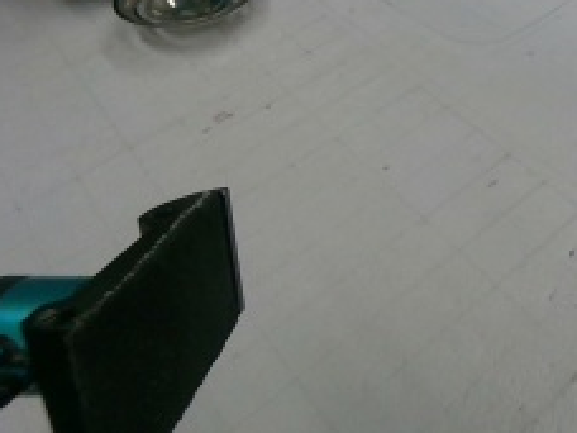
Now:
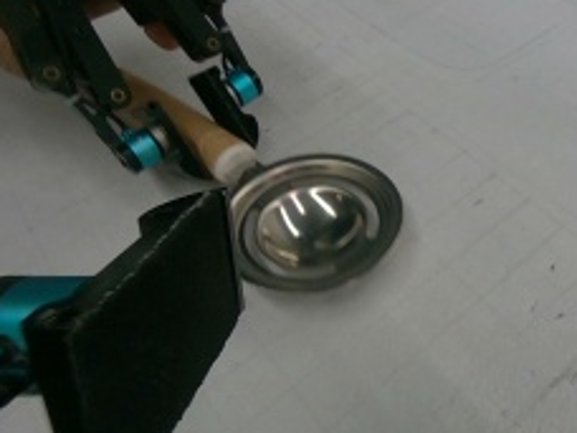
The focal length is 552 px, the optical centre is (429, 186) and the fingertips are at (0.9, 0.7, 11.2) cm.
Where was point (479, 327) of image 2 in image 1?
[494, 317]
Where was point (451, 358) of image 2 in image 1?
[465, 349]
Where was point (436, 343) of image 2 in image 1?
[448, 333]
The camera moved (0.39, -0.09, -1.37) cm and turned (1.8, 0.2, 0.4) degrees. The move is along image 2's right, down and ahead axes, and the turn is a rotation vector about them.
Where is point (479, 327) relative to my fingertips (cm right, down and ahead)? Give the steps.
In image 1: (494, 317)
Lens distortion: small
With the camera's turn undone = (494, 317) rotated by (-1.8, -0.2, -0.4) degrees = (494, 335)
Shift in x = 494 − 479 = 15 px
Pixels from centre = 494 − 429 = 65 px
Depth = (focal length × move right − pixels from centre × move ahead) ÷ shift = (552 × 0.39 − 65 × (-1.37)) ÷ 15 = (215.28 − (-89.05)) ÷ 15 = 304.33 ÷ 15 = 20.3 cm
Right of the camera = (x − centre x) × depth ÷ focal length = (479 − 429) × 20.3 ÷ 552 = 1.8 cm
Down from the camera = (y − centre y) × depth ÷ focal length = (327 − 186) × 20.3 ÷ 552 = 5.2 cm
From the fingertips = (right, down, depth) − fingertips = (1.8, 5.2, 20.3) − (0.9, 0.7, 11.2) = (0.9, 4.5, 9.1) cm
Between the fingers? no
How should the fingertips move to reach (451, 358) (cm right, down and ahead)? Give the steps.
In image 1: (465, 349)
Lens distortion: small
With the camera's turn undone = (465, 349) rotated by (-1.8, -0.2, -0.4) degrees = (465, 368)
Shift in x = 465 − 451 = 14 px
Pixels from centre = 465 − 429 = 36 px
Depth = (focal length × move right − pixels from centre × move ahead) ÷ shift = (552 × 0.39 − 36 × (-1.37)) ÷ 14 = (215.28 − (-49.32)) ÷ 14 = 264.6 ÷ 14 = 18.9 cm
Right of the camera = (x − centre x) × depth ÷ focal length = (451 − 429) × 18.9 ÷ 552 = 0.8 cm
Down from the camera = (y − centre y) × depth ÷ focal length = (358 − 186) × 18.9 ÷ 552 = 5.9 cm
From the fingertips = (right, down, depth) − fingertips = (0.8, 5.9, 18.9) − (0.9, 0.7, 11.2) = (-0.1, 5.2, 7.7) cm
Between the fingers? no
